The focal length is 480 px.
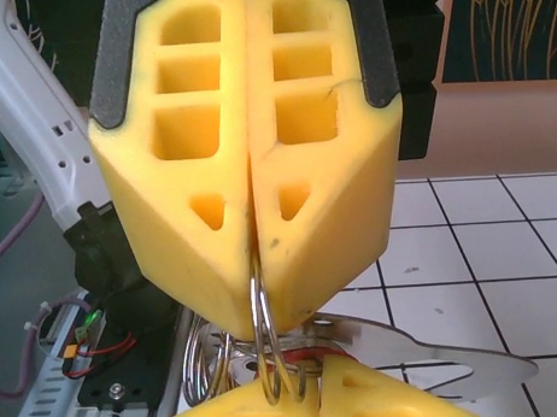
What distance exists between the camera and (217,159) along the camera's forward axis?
0.239 ft

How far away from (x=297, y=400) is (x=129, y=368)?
405 mm

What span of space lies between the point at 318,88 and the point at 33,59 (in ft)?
1.217

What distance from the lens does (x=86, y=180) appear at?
0.385m

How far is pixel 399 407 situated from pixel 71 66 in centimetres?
11.2

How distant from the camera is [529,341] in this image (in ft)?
1.421

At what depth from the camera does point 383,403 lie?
0.071m

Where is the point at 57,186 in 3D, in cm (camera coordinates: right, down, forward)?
(-17.2, -1.7, 38.1)

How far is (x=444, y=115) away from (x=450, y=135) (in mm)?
35

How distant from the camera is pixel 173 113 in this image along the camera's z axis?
0.078 meters

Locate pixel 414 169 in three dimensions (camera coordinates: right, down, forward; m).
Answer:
(0.208, -0.060, 0.719)

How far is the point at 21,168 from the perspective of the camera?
737 millimetres

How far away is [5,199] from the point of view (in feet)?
2.287

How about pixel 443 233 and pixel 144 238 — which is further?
pixel 443 233

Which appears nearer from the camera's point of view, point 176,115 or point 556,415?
point 176,115

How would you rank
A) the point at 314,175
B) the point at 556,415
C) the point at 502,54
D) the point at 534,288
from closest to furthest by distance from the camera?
the point at 314,175 < the point at 556,415 < the point at 534,288 < the point at 502,54

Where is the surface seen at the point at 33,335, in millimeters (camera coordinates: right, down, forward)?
(-239, 124, 477)

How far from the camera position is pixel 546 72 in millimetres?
654

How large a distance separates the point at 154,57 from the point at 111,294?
37.3cm

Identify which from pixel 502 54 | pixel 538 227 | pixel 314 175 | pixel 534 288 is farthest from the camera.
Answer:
pixel 502 54

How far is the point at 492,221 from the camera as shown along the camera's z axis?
1.907 ft

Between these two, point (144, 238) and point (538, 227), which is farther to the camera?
point (538, 227)

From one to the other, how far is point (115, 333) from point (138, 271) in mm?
98
